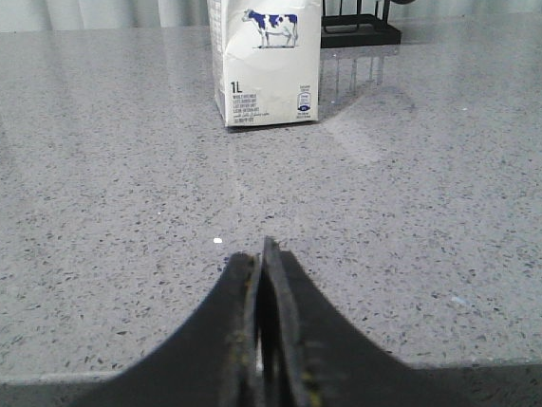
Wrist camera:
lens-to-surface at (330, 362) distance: 7 centimetres
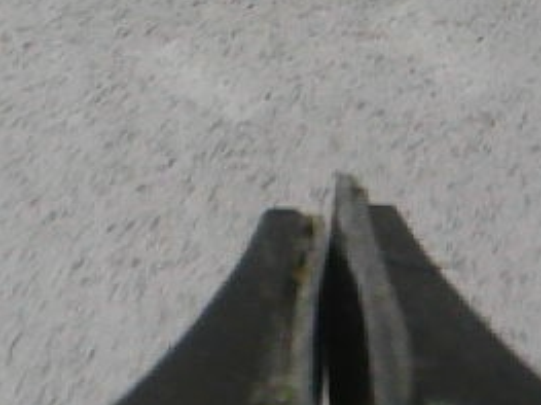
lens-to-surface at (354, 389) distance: 10 centimetres
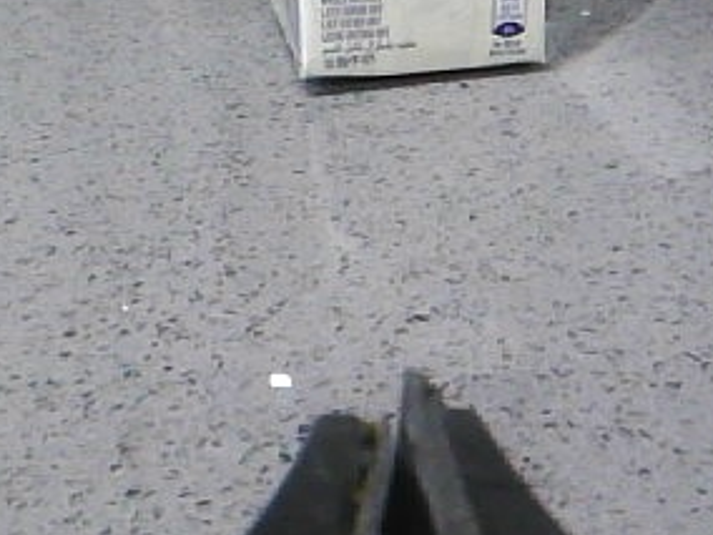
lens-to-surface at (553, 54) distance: 38 centimetres
